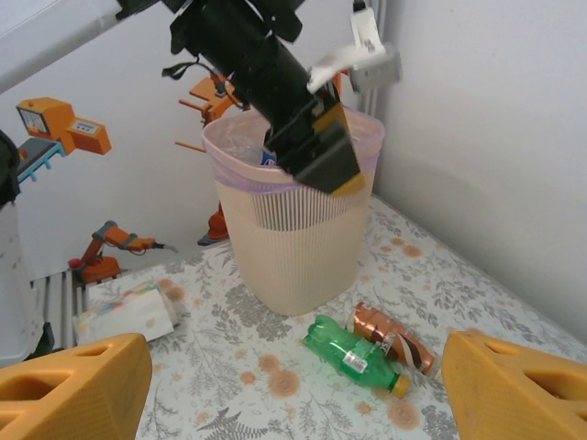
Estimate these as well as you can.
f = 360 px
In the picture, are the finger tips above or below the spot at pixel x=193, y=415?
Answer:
above
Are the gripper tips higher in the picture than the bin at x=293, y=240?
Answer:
no
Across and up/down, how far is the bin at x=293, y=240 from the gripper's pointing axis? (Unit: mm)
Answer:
left 1 millimeter, down 193 millimeters
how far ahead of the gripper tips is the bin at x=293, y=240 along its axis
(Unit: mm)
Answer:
398 millimeters
